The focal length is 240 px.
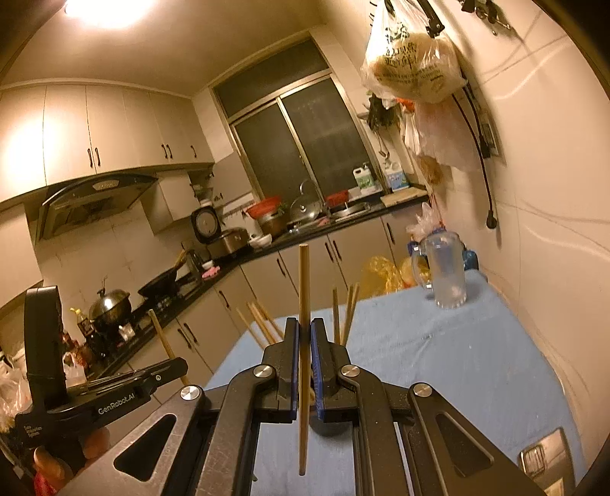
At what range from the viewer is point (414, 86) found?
383 mm

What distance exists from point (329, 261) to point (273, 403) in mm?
1527

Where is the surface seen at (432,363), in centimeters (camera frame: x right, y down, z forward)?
(22.5, 17.1, 33.1)

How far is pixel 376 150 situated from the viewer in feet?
5.429

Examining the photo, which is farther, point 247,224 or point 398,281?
point 247,224

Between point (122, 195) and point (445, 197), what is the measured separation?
6.088 feet

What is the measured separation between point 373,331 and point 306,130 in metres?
1.929

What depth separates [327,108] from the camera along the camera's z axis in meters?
1.746

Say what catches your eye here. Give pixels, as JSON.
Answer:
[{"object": "clear glass mug", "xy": [446, 274]}]

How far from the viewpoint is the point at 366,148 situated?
1782 millimetres

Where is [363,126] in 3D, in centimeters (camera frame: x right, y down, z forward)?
(51.1, -112.3, 163.6)

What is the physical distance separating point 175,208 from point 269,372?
1.831 metres

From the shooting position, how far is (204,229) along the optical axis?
1.813 meters

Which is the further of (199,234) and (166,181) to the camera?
(199,234)

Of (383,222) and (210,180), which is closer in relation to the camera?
(383,222)

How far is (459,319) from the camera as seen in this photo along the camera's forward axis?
0.389 m

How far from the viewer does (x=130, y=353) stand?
789 mm

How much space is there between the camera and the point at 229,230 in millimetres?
1925
